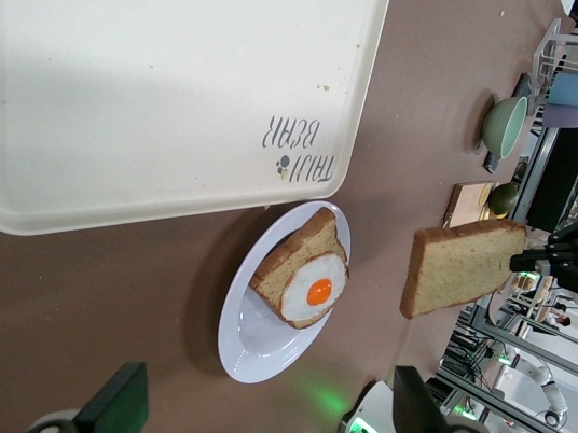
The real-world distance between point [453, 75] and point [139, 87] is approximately 564 millimeters.
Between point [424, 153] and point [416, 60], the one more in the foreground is point [416, 60].
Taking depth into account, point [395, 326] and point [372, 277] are 256 millimeters apart.
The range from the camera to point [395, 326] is 905 millimeters.
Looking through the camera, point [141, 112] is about 290 millimeters away.
